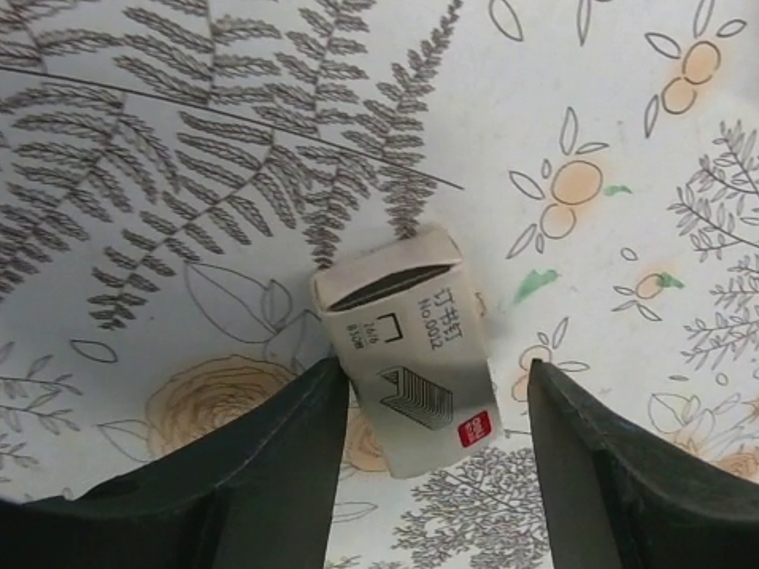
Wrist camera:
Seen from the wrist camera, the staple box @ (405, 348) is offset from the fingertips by 0.6 cm left.
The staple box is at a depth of 13.5 cm.
